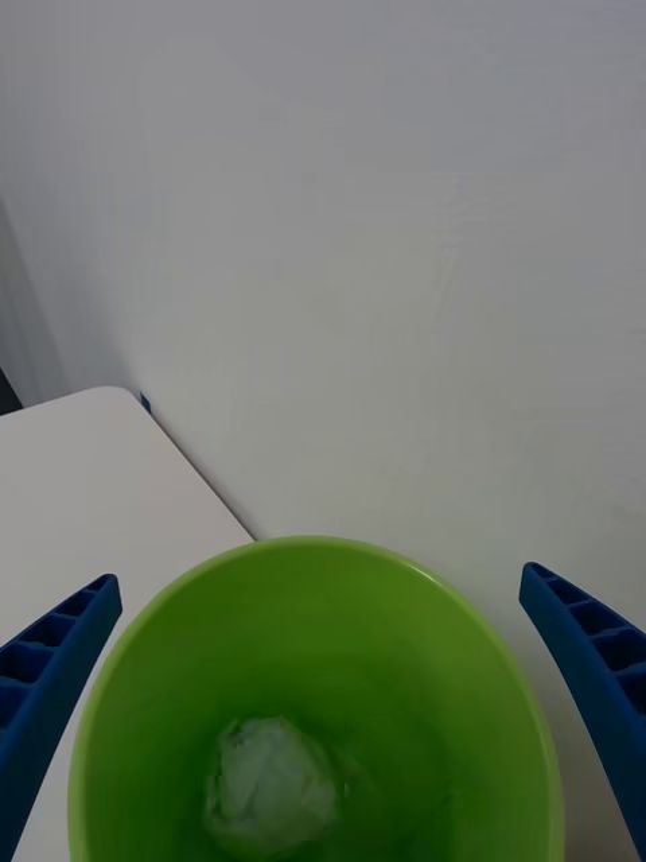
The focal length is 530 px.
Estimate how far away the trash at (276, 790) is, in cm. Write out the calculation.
Actual size ≈ 8.5 cm
Edge pixels: (209, 774), (341, 807)
Size in pixels = sqrt((341 - 209)^2 + (807 - 774)^2) = 136 px
Depth = focal length * actual size / size in pixels = 530 * 8.5 / 136 = 33.1 cm
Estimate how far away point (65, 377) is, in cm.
101.3
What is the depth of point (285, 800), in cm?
31.6
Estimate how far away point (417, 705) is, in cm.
27.1
